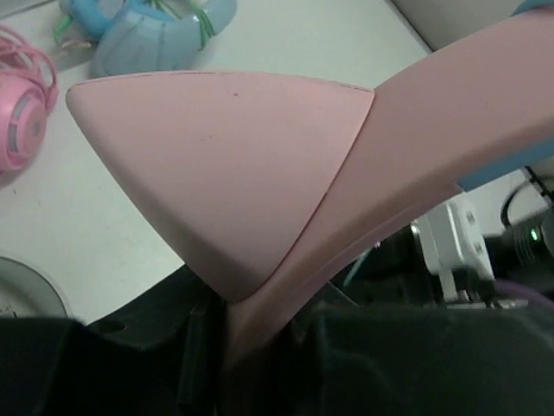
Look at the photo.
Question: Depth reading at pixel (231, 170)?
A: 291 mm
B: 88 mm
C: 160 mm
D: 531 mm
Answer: B

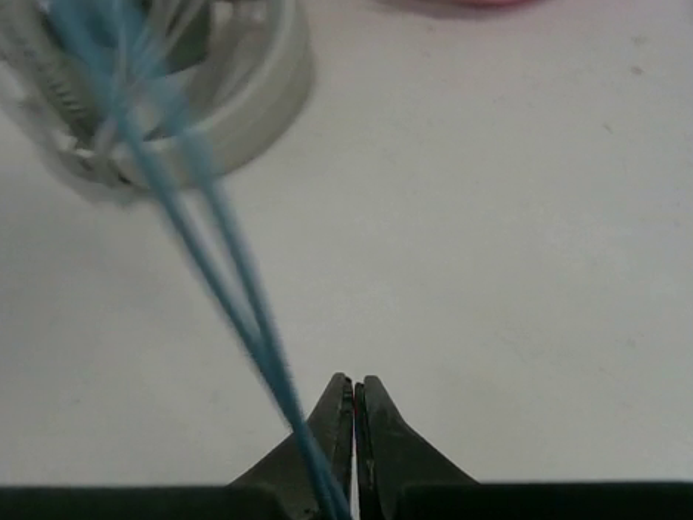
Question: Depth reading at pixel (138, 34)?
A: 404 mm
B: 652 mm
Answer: A

